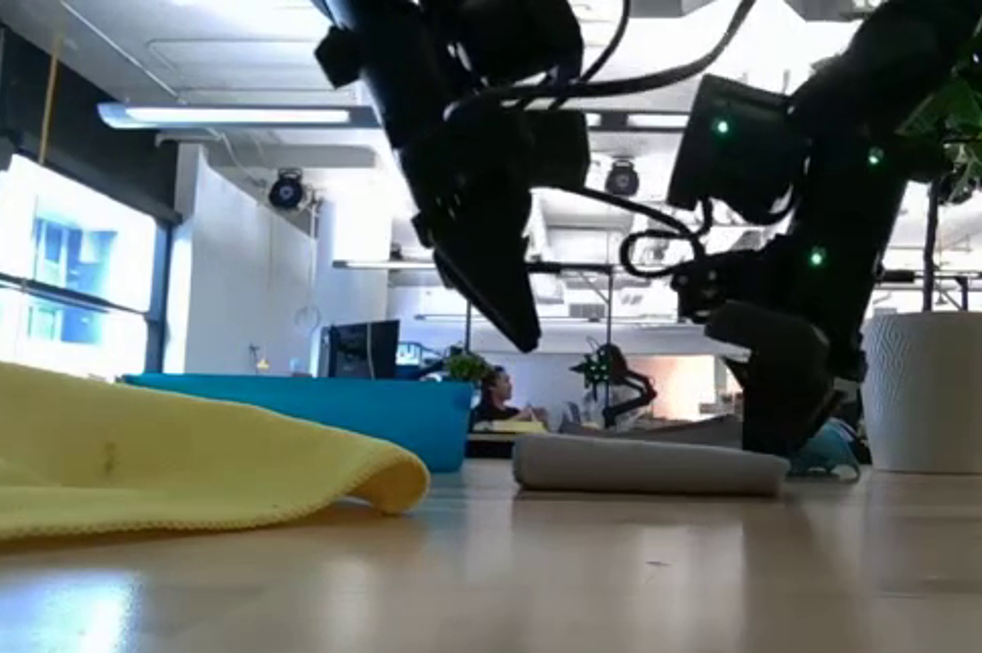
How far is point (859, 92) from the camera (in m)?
0.35
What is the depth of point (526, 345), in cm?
40.2
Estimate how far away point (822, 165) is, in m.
0.37
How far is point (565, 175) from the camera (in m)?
0.41
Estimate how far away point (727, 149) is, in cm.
36.3
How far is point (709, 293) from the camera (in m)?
0.38
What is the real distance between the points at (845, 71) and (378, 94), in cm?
26.1
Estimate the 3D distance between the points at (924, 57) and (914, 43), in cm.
0.9
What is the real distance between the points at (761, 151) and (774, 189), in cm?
2.9
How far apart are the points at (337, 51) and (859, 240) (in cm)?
31.8
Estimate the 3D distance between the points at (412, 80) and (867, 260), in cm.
27.1
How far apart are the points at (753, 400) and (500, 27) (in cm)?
25.9
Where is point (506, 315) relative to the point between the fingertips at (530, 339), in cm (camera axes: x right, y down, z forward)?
-1.2, -1.3, -2.3
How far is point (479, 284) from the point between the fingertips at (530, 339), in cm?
4.7
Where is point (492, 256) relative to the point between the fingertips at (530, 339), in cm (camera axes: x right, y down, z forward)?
-1.9, -4.5, -2.4
